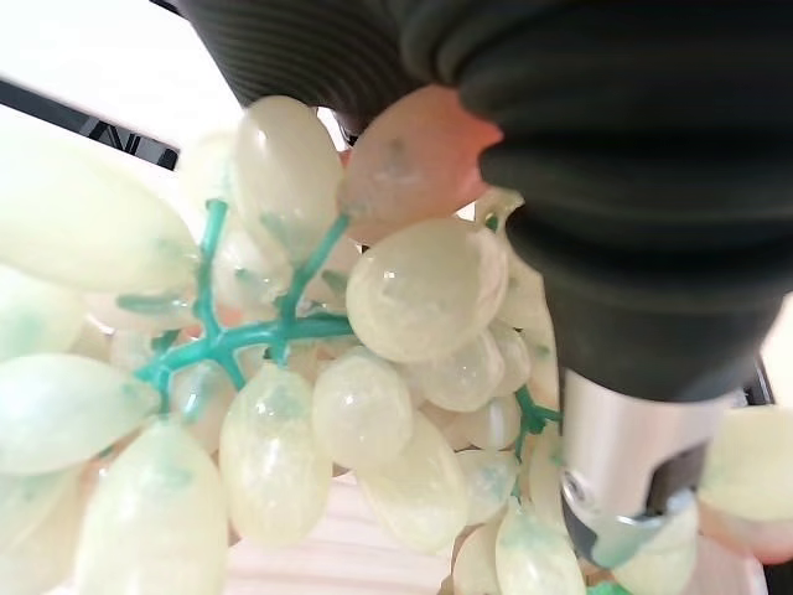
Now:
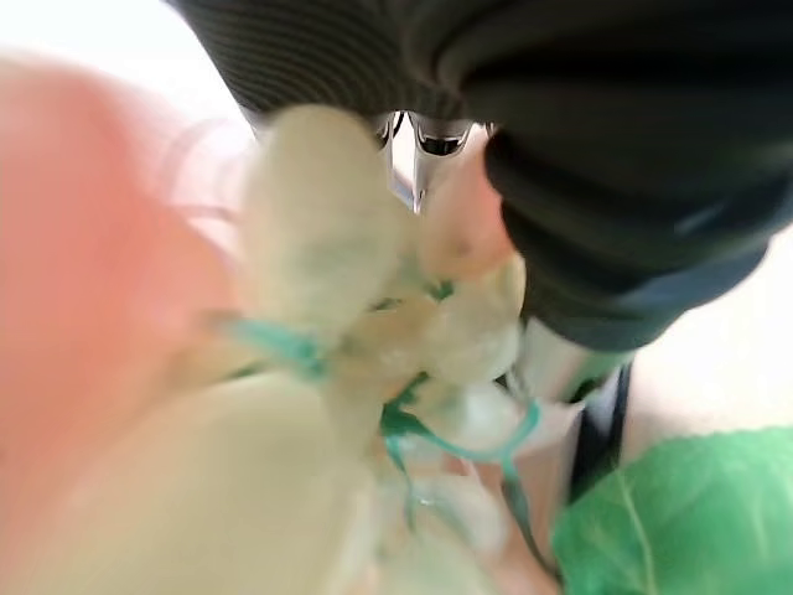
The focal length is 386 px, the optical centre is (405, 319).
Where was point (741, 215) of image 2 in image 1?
on the gripper
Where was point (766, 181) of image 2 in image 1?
on the gripper
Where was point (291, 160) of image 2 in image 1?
[427, 328]
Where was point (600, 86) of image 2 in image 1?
on the gripper
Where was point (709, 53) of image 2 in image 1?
on the gripper
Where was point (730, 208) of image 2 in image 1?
on the gripper
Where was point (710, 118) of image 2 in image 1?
on the gripper
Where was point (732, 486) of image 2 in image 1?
out of view
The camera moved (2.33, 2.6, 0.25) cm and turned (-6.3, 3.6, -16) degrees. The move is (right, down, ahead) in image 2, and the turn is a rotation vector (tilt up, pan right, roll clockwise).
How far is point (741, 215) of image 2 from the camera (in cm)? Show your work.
Same point in image 1: it moves with the camera, so can't triangulate
Estimated depth: about 4.5 cm
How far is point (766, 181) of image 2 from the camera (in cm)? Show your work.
Same point in image 1: it moves with the camera, so can't triangulate
Estimated depth: about 4.3 cm
